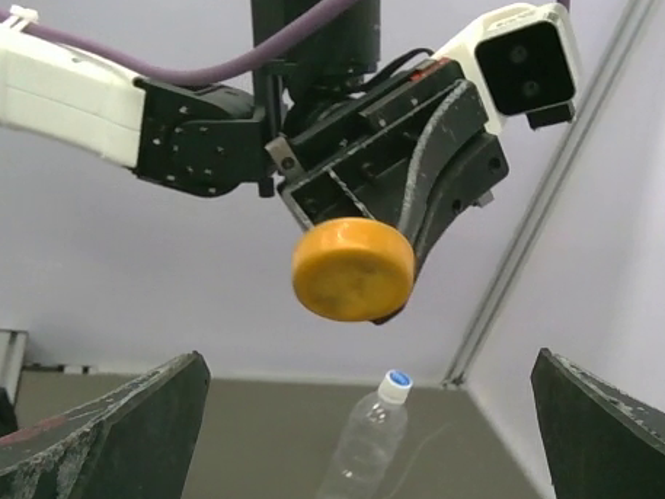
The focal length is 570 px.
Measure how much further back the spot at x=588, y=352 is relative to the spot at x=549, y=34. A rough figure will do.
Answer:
Close to 57 centimeters.
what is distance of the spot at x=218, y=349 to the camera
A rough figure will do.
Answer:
About 92 centimeters from the camera.
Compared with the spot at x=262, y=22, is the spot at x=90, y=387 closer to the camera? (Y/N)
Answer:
N
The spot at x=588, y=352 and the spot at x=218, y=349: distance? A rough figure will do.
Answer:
58 centimeters or so.
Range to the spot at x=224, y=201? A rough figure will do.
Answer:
Maybe 81 centimeters.
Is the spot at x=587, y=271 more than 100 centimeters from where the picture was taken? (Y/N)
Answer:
N
